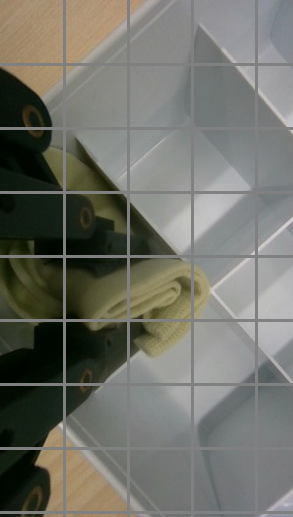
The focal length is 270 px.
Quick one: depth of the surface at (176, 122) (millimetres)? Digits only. 149
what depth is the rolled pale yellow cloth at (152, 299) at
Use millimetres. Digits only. 88
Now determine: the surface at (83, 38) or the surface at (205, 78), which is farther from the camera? surface at (83, 38)
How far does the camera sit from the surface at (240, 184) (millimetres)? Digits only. 151
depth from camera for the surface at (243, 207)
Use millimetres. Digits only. 151
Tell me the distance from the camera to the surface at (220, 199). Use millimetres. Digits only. 152
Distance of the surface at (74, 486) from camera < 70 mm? no
